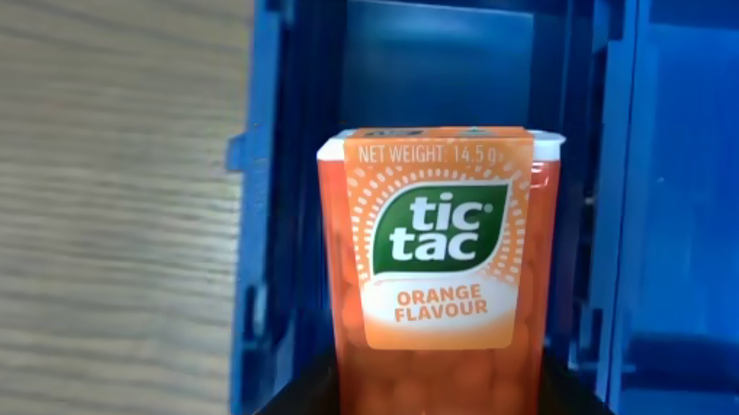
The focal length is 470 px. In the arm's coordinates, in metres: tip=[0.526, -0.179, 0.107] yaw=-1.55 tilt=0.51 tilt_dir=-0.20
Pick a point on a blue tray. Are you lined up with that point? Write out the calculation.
Blue tray: at (699, 52)
Going straight down, the gripper lands at: (430, 374)
Error right in the picture ≈ 0.126 m
Error up in the picture ≈ 0.108 m
Picture right, in the arm's axes = (cos(yaw), sin(yaw)) = (cos(-1.55), sin(-1.55)) = (0.021, -1.000)
Picture up, in the arm's axes = (-sin(yaw), cos(yaw)) = (1.000, 0.021)
Move = error right · picture right + error up · picture up = 0.126 · (0.021, -1.000) + 0.108 · (1.000, 0.021) = (0.111, -0.124) m
Target = tip + move = (0.526, -0.179) + (0.111, -0.124) = (0.637, -0.303) m
Distance to move = √(0.111² + (-0.124)²) = 0.166 m
Lined up (within 0.02 m)? 0.166 ≥ 0.02, so no
